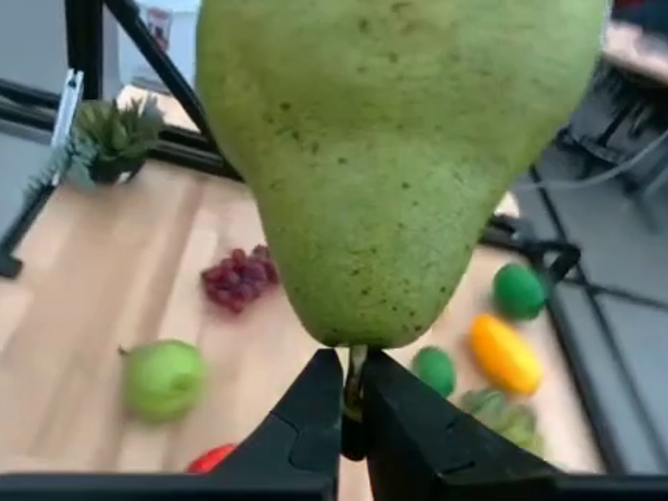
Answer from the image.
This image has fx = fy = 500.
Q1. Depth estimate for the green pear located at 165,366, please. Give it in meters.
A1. Roughly 0.450 m.

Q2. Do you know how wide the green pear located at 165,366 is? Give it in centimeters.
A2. Roughly 7.2 cm.

